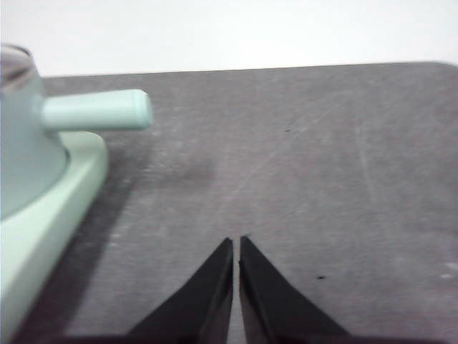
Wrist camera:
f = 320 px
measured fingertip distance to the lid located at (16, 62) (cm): 22.7
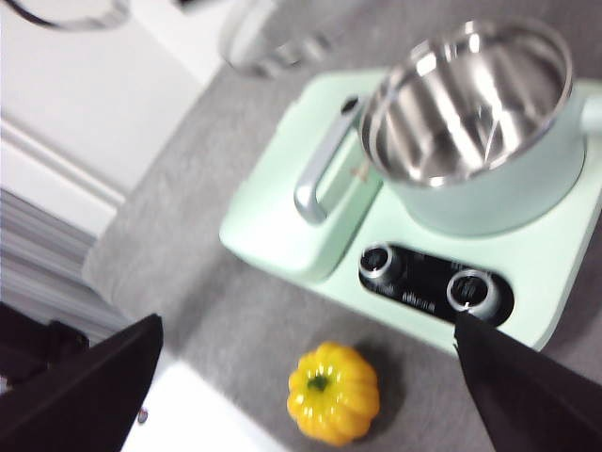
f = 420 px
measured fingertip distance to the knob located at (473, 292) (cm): 22.1
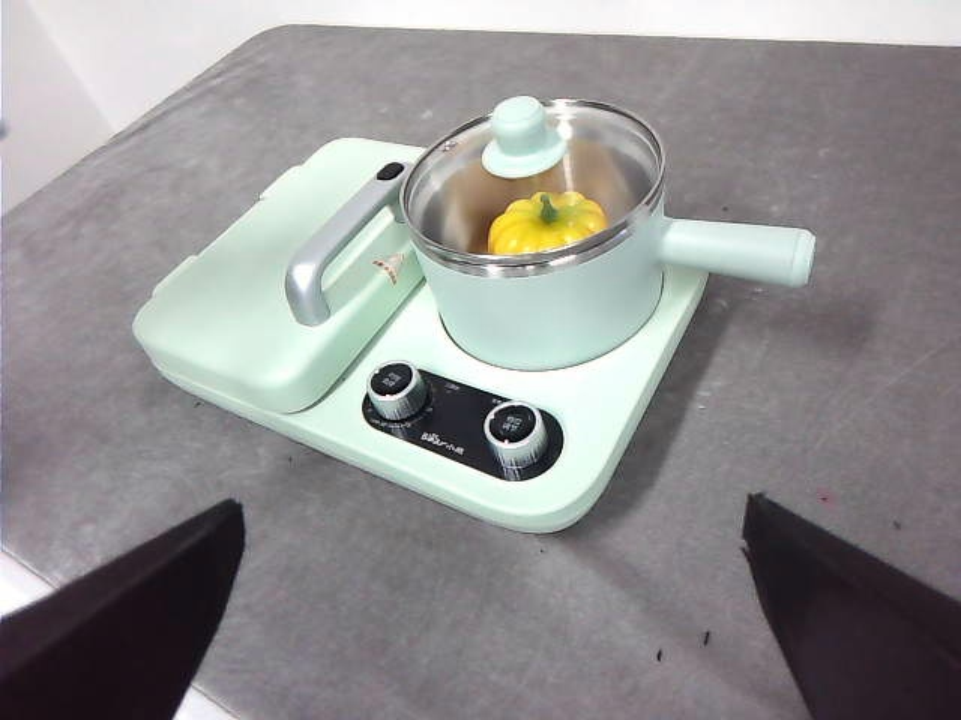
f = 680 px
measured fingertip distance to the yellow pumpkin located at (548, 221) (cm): 33.3
